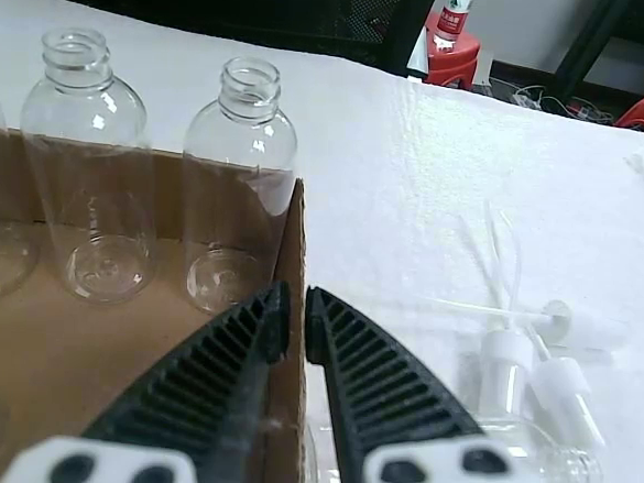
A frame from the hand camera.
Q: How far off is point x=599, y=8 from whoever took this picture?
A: The camera is 1573 millimeters from point x=599, y=8.
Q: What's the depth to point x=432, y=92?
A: About 461 millimeters from the camera.
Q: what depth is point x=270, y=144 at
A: It's roughly 176 millimeters from the lens.
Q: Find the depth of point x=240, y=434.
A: That's 93 millimeters.
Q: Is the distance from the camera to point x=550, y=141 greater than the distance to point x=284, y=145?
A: Yes.
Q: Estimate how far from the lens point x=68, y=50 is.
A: 159 millimeters or so.
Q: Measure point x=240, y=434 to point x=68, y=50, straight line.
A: The distance is about 135 millimeters.
